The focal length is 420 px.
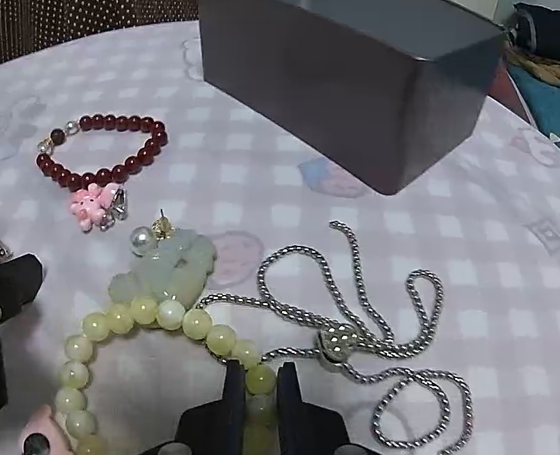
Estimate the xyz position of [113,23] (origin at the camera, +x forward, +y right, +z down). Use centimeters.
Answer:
(54.4, -24.2, -31.2)

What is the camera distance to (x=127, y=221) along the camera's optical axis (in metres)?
0.171

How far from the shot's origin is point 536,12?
87.7 centimetres

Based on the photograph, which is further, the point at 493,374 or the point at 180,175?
the point at 180,175

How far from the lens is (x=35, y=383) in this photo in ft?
0.398

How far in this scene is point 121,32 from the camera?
30.1 centimetres

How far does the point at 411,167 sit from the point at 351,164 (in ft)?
0.091

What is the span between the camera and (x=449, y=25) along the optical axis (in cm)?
20.2

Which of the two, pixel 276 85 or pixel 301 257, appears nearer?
pixel 301 257

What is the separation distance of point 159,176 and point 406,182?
0.114 metres

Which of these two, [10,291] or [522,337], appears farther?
[522,337]

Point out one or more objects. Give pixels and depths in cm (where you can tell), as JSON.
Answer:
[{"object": "jade charm", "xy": [171, 262], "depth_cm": 15.3}, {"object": "grey box", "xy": [348, 92], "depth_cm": 16.9}, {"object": "pale yellow bead bracelet", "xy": [96, 365]}]

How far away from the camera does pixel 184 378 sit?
0.419 ft

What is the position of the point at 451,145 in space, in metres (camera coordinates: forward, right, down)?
(0.207, 0.090, -0.045)

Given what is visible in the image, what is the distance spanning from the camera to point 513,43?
95.3 cm

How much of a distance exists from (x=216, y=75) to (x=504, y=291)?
19.0 centimetres

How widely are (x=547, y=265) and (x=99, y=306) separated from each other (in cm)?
19.2

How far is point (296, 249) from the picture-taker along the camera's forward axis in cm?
16.3
